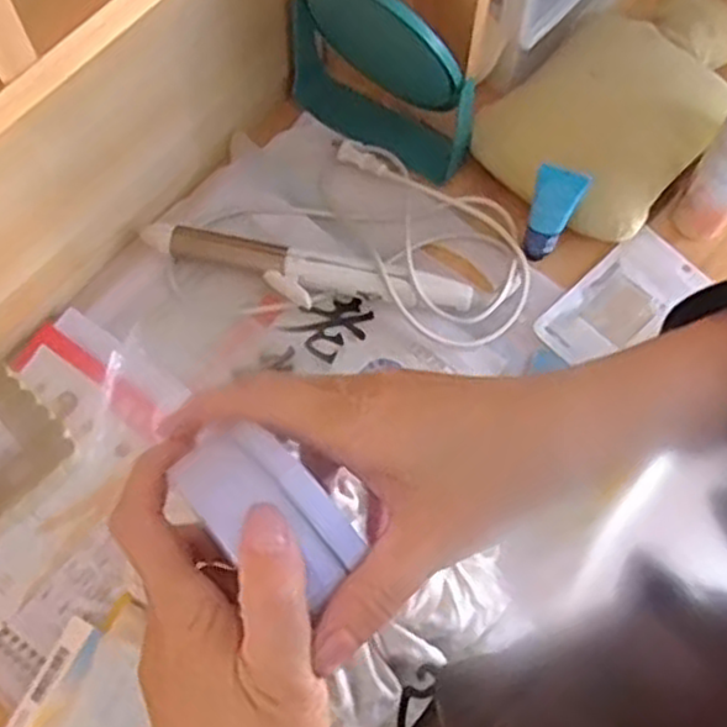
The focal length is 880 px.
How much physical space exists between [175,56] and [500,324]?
0.323 metres

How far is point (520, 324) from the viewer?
69.7 centimetres

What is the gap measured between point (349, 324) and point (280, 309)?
0.185 feet

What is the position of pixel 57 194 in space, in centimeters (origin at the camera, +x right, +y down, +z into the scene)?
(-22.4, -12.4, 64.2)

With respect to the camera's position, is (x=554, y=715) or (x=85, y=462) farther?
(x=85, y=462)

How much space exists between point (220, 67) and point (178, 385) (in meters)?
0.253

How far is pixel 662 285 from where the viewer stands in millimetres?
718

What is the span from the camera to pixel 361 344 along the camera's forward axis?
2.308 feet

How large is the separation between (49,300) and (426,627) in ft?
1.298

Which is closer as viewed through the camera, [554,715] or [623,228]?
[554,715]

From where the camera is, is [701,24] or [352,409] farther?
[701,24]

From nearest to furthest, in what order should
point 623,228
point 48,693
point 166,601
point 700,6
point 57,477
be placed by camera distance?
point 166,601
point 48,693
point 57,477
point 623,228
point 700,6

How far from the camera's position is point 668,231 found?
0.754 metres

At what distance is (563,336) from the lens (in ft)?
2.288

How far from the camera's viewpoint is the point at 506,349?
0.696 metres

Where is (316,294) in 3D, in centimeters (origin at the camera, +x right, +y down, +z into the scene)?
(-3.7, -5.5, 70.2)

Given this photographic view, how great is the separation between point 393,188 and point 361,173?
0.032m

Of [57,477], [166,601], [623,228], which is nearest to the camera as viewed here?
[166,601]

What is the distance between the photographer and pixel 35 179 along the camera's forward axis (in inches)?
24.23

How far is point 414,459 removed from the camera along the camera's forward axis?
281 mm

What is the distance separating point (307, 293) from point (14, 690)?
355 mm

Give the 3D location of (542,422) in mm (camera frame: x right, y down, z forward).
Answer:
(57, 19, 283)

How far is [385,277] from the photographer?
69.5cm
